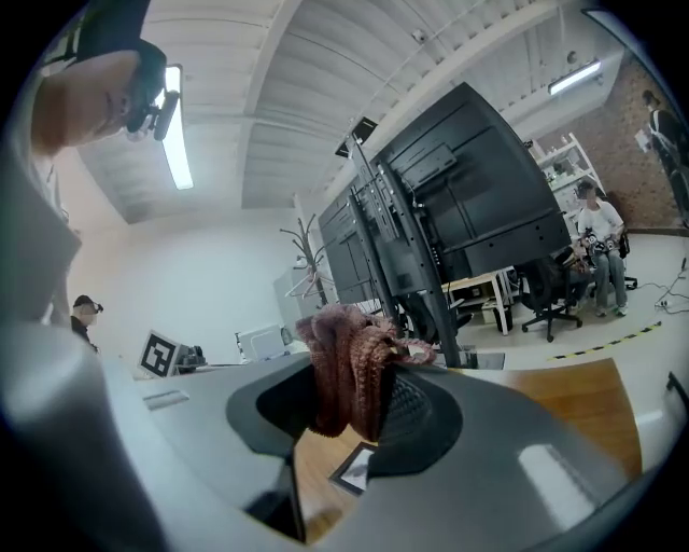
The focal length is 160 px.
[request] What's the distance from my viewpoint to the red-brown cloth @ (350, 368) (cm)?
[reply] Close to 8.0 cm.
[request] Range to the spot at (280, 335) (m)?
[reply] Around 1.142 m.
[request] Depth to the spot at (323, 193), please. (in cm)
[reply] I'd estimate 276.3 cm.
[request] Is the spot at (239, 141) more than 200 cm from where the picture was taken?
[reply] no
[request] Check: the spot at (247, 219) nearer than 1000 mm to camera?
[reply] no
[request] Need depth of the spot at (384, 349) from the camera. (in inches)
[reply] I'd say 3.1 in.
